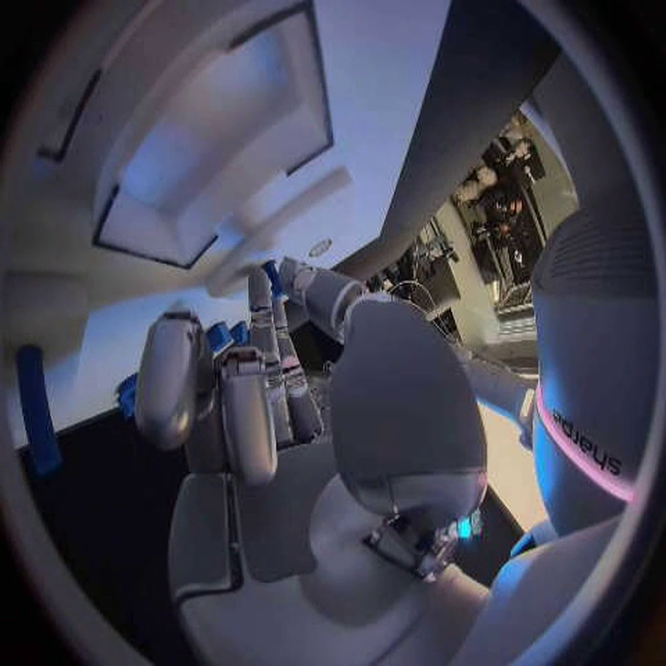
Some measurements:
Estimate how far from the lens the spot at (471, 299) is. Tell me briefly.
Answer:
Close to 96.0 inches.
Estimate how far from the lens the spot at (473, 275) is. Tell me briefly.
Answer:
Close to 93.7 inches.
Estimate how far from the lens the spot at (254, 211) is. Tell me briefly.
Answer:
Close to 3.3 inches.
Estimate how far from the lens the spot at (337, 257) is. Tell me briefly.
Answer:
Close to 8.9 inches.
